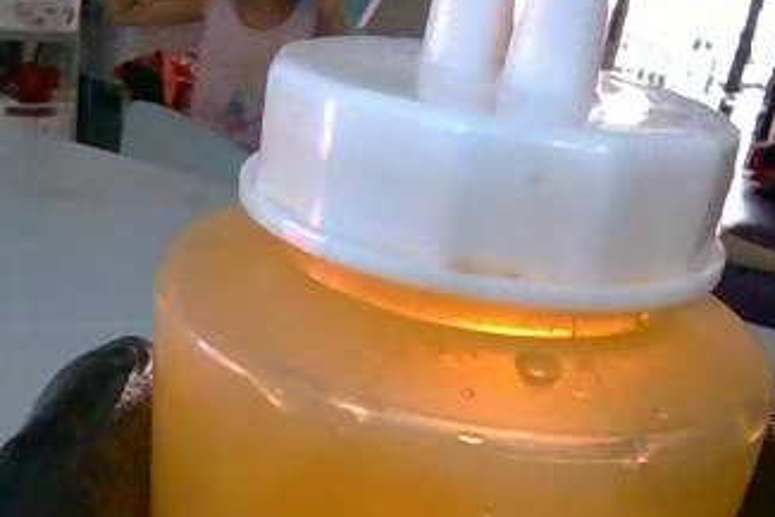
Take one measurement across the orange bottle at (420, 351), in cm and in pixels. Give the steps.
True span ≈ 4.6 cm
Opposite edges: (153, 342), (766, 363)
Span in the image = √((766 - 153)² + (363 - 342)²) = 613 px
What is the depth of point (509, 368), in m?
0.063
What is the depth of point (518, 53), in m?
0.063
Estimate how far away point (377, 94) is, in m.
0.060
